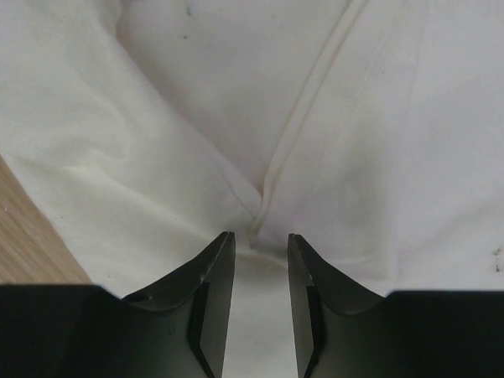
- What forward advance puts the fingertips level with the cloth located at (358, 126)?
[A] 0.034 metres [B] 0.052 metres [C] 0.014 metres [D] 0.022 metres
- [B]
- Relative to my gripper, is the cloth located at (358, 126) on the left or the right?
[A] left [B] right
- [B]
